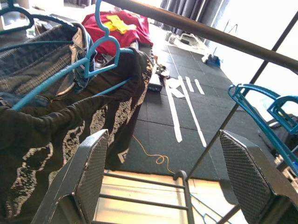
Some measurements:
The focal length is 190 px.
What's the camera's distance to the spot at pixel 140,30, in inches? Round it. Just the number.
56
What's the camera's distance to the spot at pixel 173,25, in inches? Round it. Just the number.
9
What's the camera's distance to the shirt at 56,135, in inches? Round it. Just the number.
9
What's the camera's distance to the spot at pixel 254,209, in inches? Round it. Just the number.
3
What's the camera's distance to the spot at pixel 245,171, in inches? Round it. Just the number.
3
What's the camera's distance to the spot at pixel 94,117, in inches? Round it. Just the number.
11
